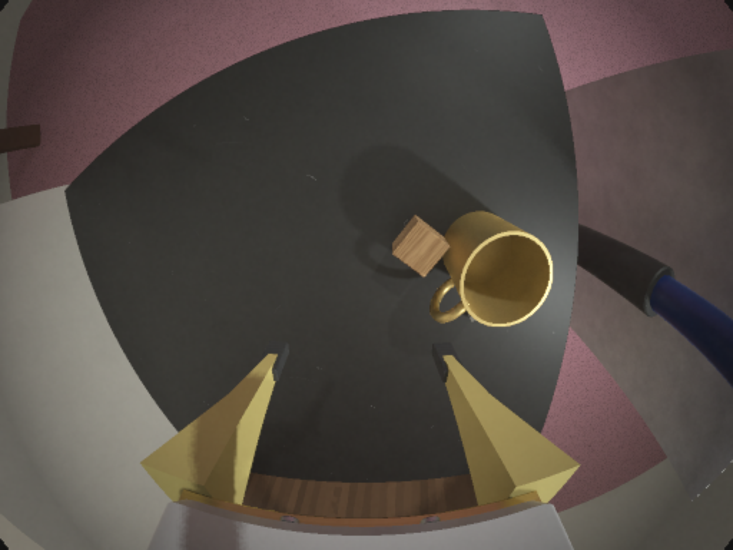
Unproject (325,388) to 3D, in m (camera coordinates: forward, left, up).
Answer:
(0.403, 0.063, -0.174)

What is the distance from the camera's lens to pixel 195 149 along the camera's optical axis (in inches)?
11.20

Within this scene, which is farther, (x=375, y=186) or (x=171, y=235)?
(x=171, y=235)

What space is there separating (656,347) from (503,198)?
0.60 metres

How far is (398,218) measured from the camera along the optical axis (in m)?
0.30

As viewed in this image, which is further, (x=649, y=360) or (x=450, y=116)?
(x=649, y=360)

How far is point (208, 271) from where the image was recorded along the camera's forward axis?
0.35 metres

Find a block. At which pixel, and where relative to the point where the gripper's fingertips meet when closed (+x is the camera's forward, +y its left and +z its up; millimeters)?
(420, 247), offset (115, -55, 68)

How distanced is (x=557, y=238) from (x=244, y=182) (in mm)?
382

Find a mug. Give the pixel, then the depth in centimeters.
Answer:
(494, 271), 30.5 centimeters

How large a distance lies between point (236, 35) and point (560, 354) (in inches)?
62.86

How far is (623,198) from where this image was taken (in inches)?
18.50

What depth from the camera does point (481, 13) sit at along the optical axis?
196mm

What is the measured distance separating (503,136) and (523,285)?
0.524 feet

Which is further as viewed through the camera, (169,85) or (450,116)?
(169,85)

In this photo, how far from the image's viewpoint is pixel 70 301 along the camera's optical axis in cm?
33.6

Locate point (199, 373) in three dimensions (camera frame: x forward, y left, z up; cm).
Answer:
(43.0, 30.6, -18.0)

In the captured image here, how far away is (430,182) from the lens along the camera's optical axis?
28.0 centimetres

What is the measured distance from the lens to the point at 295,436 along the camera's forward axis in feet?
1.52
